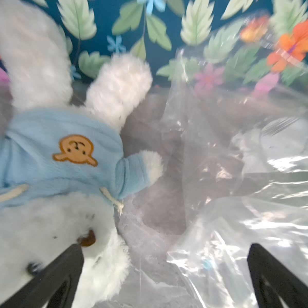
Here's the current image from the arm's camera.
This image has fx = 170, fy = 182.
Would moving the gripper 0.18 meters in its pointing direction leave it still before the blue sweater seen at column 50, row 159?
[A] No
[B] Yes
[A] No
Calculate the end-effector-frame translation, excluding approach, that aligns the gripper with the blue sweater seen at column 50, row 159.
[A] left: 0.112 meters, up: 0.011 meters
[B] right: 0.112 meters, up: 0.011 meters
[A] left: 0.112 meters, up: 0.011 meters
